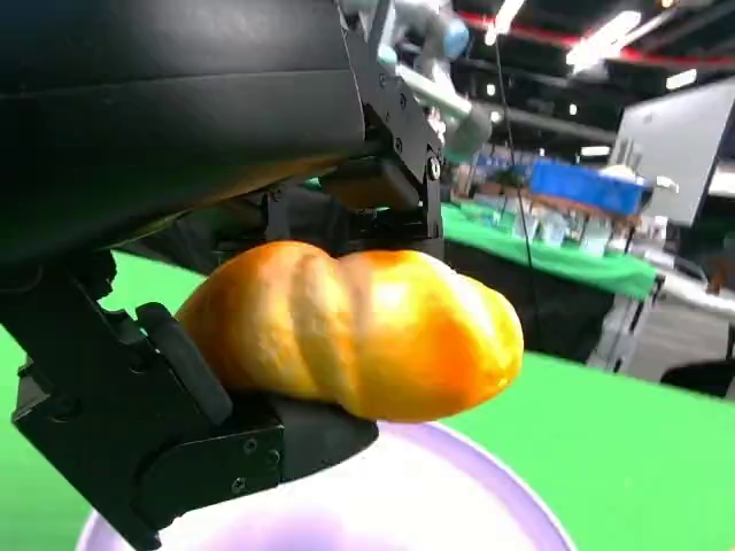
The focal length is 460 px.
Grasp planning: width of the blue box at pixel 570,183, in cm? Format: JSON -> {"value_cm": 6.9}
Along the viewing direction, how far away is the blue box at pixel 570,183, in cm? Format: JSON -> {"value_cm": 97.6}
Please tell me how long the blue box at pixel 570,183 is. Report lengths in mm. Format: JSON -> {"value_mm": 234}
